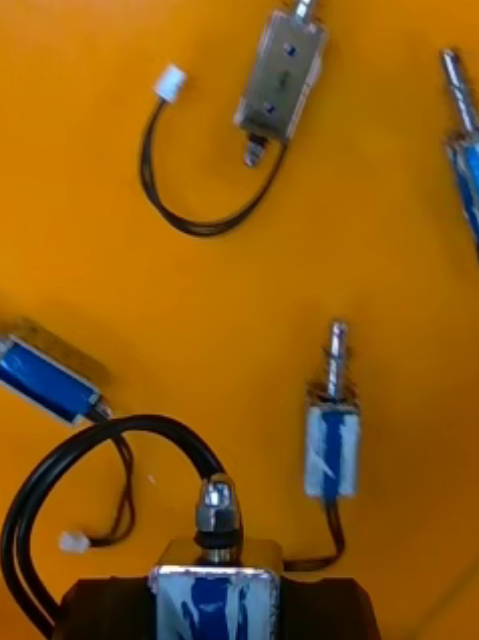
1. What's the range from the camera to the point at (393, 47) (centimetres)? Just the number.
20.1
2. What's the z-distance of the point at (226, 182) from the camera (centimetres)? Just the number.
21.5
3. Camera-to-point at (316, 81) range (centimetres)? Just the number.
20.4
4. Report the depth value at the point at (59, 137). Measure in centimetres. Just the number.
20.9
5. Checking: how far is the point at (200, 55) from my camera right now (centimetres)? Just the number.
20.1
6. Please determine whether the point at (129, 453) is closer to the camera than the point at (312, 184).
No
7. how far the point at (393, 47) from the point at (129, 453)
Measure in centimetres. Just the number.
14.2
